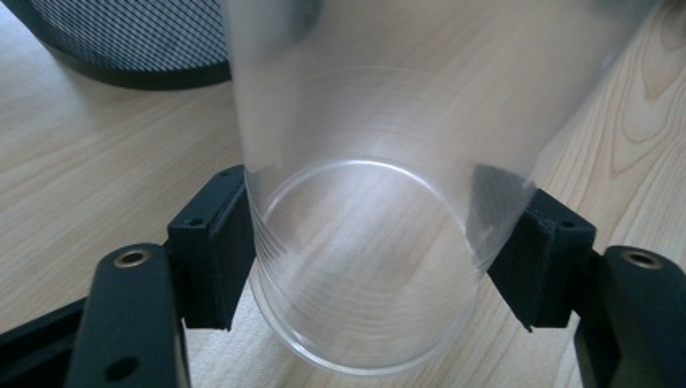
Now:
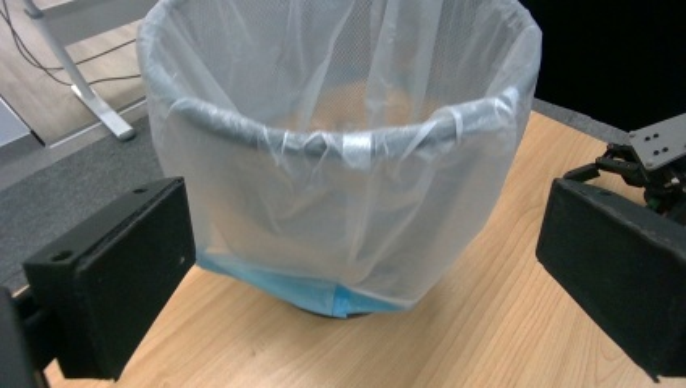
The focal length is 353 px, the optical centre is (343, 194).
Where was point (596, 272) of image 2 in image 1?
on the gripper
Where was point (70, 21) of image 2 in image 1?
out of view
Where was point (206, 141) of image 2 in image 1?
out of view
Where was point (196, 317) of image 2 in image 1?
out of view
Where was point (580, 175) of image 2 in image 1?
out of view
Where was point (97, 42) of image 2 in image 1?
out of view
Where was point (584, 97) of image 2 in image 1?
out of view
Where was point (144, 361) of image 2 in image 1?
out of view
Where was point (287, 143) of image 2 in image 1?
out of view
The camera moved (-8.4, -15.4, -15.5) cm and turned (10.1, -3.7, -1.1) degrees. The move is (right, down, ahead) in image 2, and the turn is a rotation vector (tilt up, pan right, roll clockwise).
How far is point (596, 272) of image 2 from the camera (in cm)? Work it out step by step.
Same point in image 1: it moves with the camera, so can't triangulate
Depth by eye: about 7.6 cm
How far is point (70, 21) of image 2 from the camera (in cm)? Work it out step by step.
Same point in image 1: out of view, so can't triangulate
Depth by eye: about 138.7 cm
